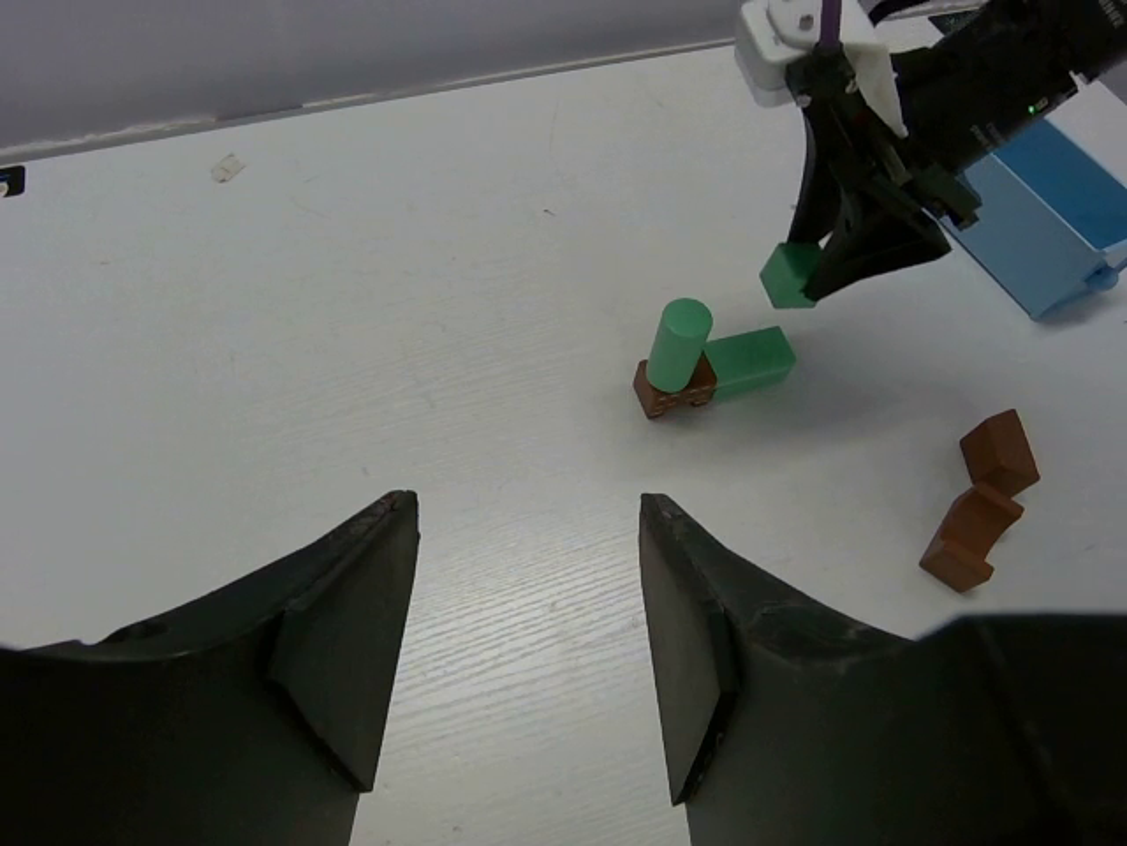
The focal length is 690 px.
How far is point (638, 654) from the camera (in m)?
0.392
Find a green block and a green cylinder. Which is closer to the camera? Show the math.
Green block: at (752, 360), depth ≈ 46.0 cm
Green cylinder: at (687, 318), depth ≈ 39.6 cm
Compare the depths: 39.6 < 46.0
Answer: green cylinder
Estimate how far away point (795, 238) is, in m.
0.413
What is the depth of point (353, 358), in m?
0.478
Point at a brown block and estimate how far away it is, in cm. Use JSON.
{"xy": [995, 450], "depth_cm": 43.3}
